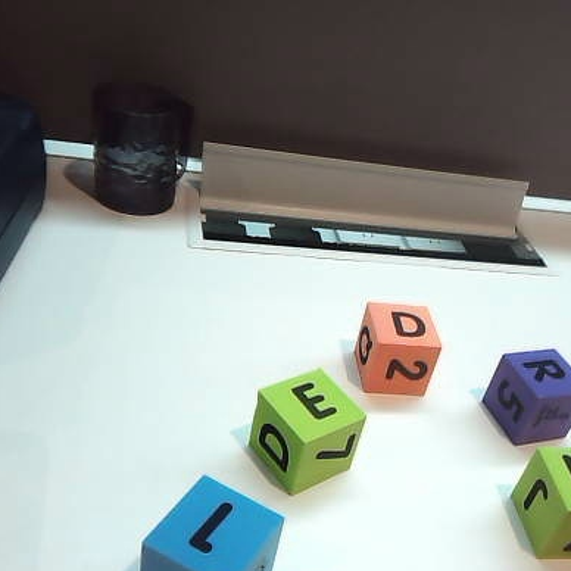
Trading the positions of the blue block at 208,555 and the green block at 306,423, which of them, the green block at 306,423 or the blue block at 208,555, moves to the right? Answer: The blue block.
Suppose the robot spins its wrist half a turn around the camera's viewing axis. Would the blue block at 208,555 then appear left or right of the green block at 306,423? Answer: Right.
In OpenGL-style texture coordinates with v = 0 at the bottom of the image, which has the greater v, the blue block at 208,555 or the green block at 306,423? Answer: The green block.
